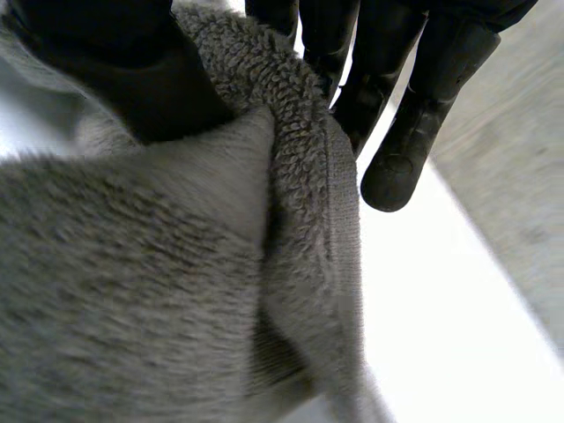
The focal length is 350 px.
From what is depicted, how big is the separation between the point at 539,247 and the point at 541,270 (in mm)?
37

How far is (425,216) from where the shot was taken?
51.5cm

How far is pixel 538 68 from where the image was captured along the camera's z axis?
0.55 meters

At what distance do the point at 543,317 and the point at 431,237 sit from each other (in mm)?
255

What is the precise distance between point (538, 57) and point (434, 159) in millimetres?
219

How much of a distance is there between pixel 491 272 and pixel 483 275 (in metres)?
0.04

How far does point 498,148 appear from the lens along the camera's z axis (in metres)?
0.59

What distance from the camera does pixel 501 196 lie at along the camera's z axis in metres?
0.59

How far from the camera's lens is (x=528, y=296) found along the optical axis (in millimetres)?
563

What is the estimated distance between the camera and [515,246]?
0.58 metres

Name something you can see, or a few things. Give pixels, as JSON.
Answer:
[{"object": "towel", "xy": [158, 290]}]

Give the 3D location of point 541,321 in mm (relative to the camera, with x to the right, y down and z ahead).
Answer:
(421, 181, 551)

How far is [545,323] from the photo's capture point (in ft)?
1.80

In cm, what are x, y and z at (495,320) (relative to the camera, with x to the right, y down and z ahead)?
(29.4, 15.1, 46.6)

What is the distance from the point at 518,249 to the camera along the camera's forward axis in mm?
573
